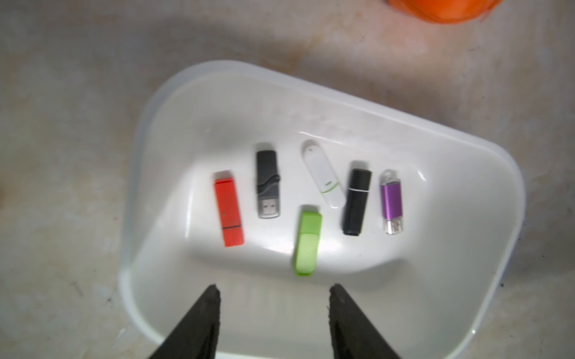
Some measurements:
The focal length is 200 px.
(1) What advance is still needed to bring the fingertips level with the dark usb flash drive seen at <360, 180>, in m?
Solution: Approx. 0.097 metres.
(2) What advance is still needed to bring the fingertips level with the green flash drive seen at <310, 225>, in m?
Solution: Approx. 0.082 metres.
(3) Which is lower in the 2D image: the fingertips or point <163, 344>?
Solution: Point <163, 344>.
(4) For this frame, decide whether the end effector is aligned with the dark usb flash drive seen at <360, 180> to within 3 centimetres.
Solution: Nope.
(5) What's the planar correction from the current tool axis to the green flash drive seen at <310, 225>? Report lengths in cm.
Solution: Right 2.5 centimetres; down 2.8 centimetres.
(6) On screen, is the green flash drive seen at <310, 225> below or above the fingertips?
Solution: Above.
